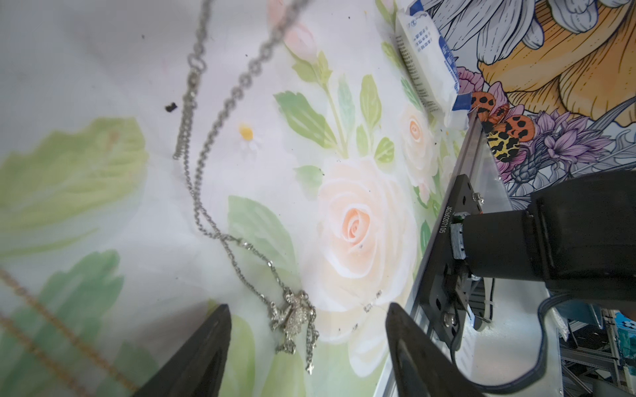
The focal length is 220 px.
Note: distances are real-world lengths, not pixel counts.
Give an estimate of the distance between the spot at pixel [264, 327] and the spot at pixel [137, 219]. 71 millimeters
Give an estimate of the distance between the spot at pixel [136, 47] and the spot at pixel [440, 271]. 262 millimeters
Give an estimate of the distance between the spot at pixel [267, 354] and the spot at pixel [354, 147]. 139 millimeters
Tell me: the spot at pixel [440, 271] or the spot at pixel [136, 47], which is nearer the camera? the spot at pixel [136, 47]
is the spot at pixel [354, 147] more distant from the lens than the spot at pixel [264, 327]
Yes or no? yes
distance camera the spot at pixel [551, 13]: 327 millimeters
